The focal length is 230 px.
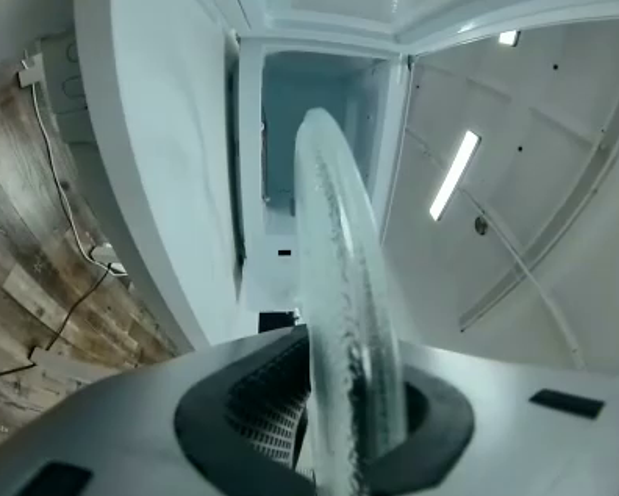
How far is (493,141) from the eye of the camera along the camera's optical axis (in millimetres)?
2564

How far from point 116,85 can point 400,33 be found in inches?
10.56

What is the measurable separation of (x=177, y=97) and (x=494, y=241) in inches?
141.78

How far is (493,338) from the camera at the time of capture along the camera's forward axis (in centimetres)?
266.1

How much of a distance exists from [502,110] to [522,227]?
1.635 m

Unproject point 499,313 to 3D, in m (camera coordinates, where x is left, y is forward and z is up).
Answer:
(-2.457, 2.592, -0.951)

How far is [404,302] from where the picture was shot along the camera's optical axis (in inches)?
138.30

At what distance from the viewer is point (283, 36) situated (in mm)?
208

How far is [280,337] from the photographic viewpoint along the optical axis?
3.86 inches

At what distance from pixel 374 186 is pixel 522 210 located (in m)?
3.220

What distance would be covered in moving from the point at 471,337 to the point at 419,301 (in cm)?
95.3

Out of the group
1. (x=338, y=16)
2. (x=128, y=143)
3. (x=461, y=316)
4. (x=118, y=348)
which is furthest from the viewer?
(x=461, y=316)

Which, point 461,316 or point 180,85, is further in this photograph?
point 461,316

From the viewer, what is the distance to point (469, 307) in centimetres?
311.9

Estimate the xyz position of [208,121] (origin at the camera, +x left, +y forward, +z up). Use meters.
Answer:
(0.110, 0.218, 0.132)

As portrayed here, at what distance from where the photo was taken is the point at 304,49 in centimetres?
23.4

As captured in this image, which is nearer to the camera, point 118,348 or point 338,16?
point 338,16

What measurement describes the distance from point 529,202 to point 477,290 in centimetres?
141.7

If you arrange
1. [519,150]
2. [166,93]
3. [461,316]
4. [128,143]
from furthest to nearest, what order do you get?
[461,316]
[519,150]
[166,93]
[128,143]

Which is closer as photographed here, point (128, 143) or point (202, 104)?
point (128, 143)

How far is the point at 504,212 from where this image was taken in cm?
257.0

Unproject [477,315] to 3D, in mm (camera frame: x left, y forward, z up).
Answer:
(-2370, 2946, -1039)

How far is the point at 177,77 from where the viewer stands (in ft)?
0.434
